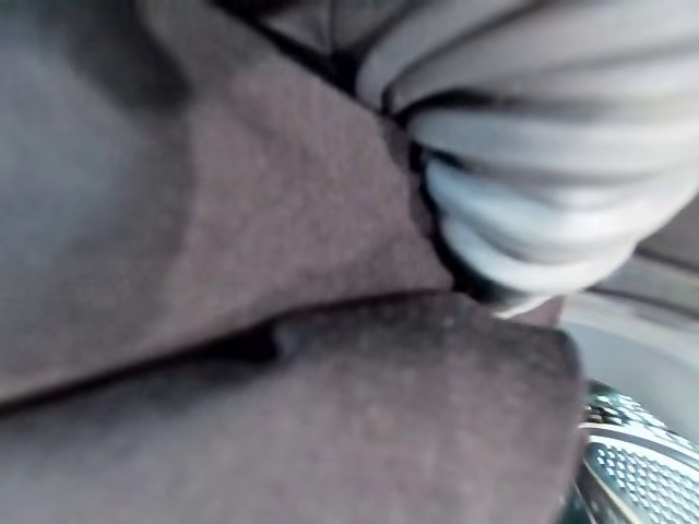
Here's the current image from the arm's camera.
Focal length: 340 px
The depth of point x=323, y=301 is 6 cm.
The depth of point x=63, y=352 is 4 cm.
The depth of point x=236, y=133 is 5 cm.
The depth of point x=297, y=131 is 7 cm.
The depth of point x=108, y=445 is 3 cm.
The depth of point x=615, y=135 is 5 cm.
